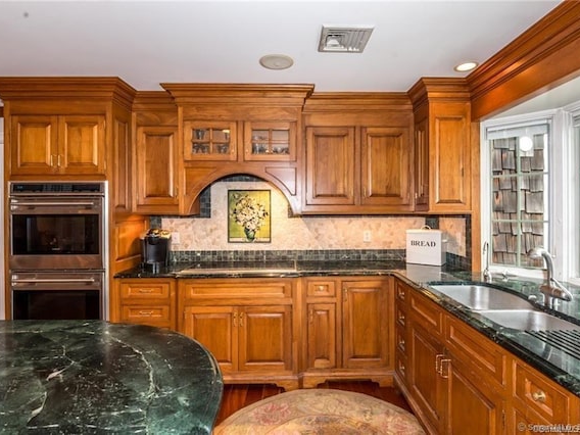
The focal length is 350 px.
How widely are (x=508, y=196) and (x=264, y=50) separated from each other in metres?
2.13

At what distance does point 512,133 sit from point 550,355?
78.9 inches

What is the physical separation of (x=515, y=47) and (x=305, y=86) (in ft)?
4.76

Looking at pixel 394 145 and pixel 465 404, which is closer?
pixel 465 404

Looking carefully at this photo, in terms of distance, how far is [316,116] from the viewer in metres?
3.12

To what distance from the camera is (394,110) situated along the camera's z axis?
3.13 m

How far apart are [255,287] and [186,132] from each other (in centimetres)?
144

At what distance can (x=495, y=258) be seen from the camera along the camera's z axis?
2.79 meters

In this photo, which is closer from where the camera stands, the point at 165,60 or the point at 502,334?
the point at 502,334

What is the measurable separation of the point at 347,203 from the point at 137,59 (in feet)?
6.41

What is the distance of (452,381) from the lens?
1.86 metres

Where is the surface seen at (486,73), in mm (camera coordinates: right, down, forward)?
(1389, -1020, 2449)

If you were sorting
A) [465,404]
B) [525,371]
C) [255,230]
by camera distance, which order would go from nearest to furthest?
[525,371] → [465,404] → [255,230]

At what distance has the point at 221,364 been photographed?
9.39ft

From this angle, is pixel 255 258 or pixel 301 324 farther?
pixel 255 258

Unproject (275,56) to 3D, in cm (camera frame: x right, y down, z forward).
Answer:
(-10, -105, 229)

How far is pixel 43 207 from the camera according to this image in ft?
9.14

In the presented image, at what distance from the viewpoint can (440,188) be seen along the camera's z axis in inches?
110

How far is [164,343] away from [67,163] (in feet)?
7.02

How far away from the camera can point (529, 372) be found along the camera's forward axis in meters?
1.26

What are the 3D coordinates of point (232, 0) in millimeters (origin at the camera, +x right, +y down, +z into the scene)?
(-275, -1035, 1683)

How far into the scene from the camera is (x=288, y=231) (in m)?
3.50

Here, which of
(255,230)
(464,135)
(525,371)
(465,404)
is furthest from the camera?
(255,230)
